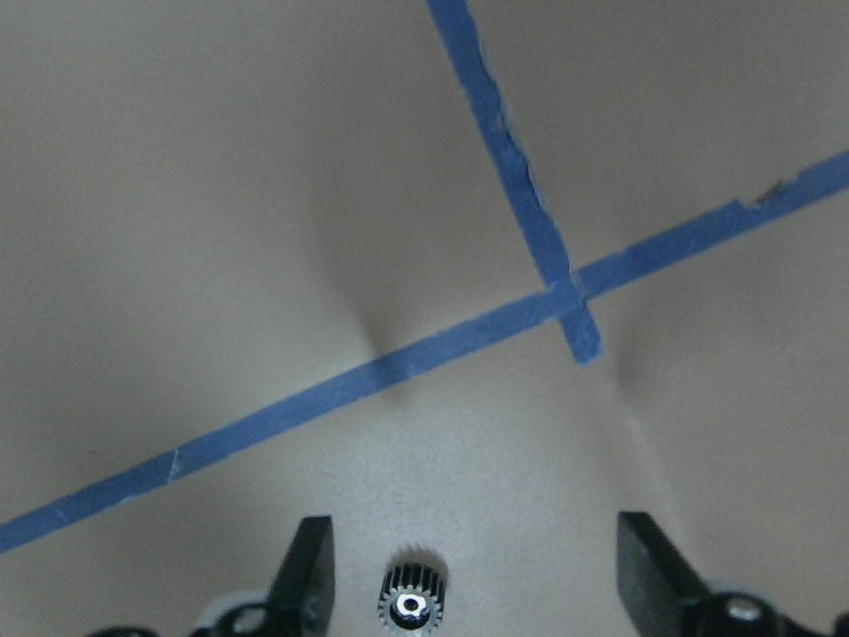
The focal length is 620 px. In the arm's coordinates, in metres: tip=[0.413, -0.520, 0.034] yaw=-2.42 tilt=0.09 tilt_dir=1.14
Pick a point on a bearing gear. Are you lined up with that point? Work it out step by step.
Bearing gear: at (411, 604)
Where the gripper would land: (474, 477)
Error right in the picture ~ -0.021 m
Error up in the picture ~ -0.045 m
Picture right, in the arm's axes = (cos(yaw), sin(yaw)) = (cos(-2.42), sin(-2.42)) = (-0.751, -0.661)
Picture up, in the arm's axes = (-sin(yaw), cos(yaw)) = (0.661, -0.751)
Move = error right * picture right + error up * picture up = -0.021 * (-0.751, -0.661) + (-0.045) * (0.661, -0.751) = (-0.014, 0.048) m
New position = tip + move = (0.413, -0.520) + (-0.014, 0.048) = (0.399, -0.472) m
Distance to move = sqrt((-0.014)**2 + 0.048**2) = 0.050 m
Lined up (within 0.02 m)? 0.050 >= 0.02, so no
